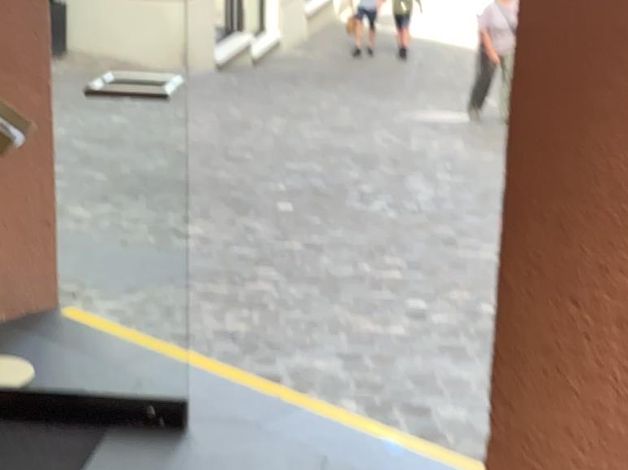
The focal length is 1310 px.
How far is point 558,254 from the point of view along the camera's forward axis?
2105 millimetres

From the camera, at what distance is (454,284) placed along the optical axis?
16.1ft

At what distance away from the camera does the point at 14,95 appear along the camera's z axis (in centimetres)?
429

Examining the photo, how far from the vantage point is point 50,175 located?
4493 millimetres

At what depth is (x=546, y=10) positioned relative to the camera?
201 centimetres

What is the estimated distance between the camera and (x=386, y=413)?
3.87 m

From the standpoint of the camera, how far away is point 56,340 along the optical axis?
3.97 metres

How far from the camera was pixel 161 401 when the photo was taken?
3.54m
